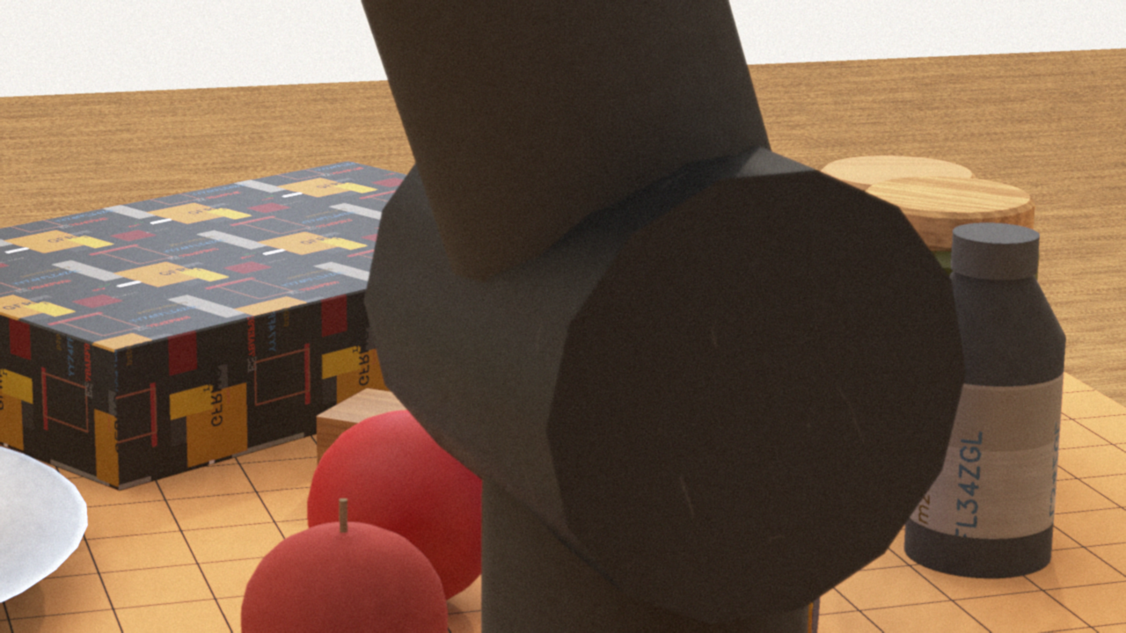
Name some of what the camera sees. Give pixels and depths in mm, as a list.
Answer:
- bottle (998, 417): 907 mm

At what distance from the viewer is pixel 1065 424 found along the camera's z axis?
3.594 ft

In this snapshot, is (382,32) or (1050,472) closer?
(382,32)

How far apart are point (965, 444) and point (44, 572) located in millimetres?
316

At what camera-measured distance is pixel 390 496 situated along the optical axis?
0.853 m

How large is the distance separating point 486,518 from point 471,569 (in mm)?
251

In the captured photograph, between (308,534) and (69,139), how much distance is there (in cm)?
441.4

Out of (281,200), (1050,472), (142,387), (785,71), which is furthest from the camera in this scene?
(785,71)

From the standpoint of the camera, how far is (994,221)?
96.8 cm

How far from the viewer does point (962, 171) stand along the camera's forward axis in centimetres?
109.4

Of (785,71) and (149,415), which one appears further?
(785,71)

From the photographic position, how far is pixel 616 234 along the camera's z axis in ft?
1.799

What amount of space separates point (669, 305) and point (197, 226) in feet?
2.130

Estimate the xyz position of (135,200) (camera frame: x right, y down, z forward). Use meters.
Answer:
(-0.748, -0.202, 4.604)

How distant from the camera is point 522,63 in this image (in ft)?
1.801

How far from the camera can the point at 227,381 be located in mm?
1027

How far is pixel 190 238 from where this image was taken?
3.775 feet

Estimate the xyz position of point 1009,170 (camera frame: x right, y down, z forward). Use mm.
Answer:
(838, -273, 4937)
